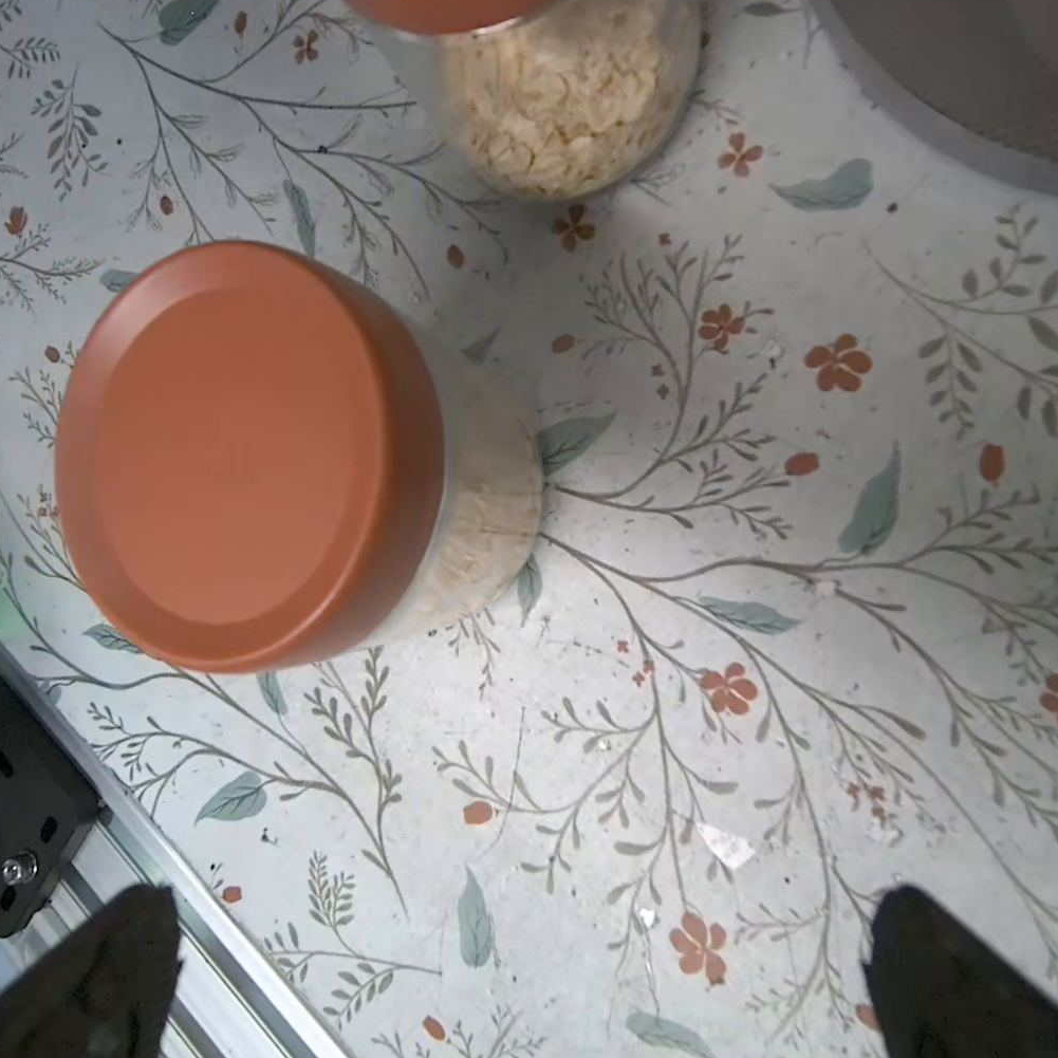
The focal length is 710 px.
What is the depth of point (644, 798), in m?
0.221
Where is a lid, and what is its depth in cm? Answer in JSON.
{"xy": [246, 444], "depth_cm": 13.5}
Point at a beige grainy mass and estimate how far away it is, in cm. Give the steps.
Position in the image: (563, 92)
Edge pixels: (460, 150), (694, 15)
Size in the image = √((694 - 460)² + (150 - 15)²) = 270 px
True size ≈ 7.2 cm
Distance = focal length · true size / size in the image = 710 · 7.2 / 270 = 18.9 cm
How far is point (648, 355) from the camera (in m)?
0.225
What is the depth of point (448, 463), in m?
0.145
